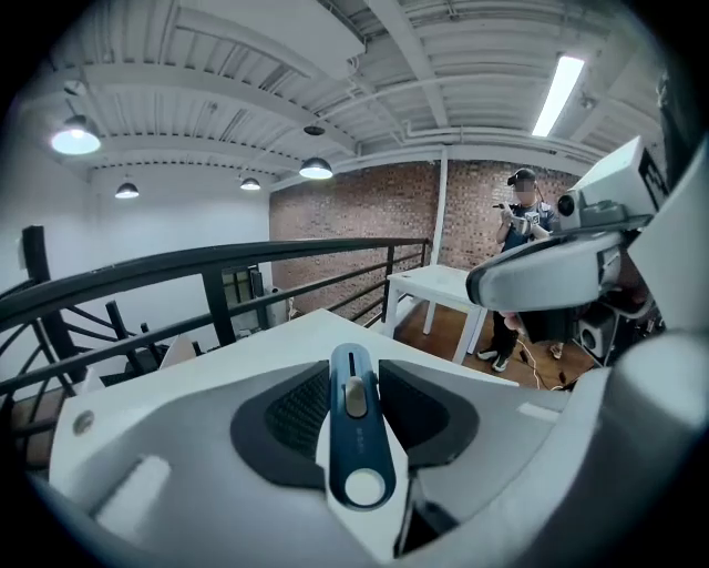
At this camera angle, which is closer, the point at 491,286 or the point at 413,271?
the point at 491,286

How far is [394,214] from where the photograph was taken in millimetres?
3198

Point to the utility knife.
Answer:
(356, 444)

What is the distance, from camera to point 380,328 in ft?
4.814

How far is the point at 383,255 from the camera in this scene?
11.423 feet

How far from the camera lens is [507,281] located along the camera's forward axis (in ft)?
0.225

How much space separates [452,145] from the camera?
2155 millimetres

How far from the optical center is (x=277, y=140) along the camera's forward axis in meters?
2.870

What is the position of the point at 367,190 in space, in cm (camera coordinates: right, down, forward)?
(30.9, -199.9, 345.9)

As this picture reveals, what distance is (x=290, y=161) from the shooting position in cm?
412.7

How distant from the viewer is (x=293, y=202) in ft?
16.713

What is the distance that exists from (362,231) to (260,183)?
4.528 metres

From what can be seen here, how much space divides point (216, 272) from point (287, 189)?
5.941 m

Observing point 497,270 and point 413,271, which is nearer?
point 497,270

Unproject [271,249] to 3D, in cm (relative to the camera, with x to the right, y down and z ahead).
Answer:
(-30.7, -11.9, 59.6)

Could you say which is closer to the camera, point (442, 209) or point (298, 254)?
point (298, 254)

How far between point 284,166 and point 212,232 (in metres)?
3.051

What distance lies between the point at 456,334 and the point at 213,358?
218.3cm
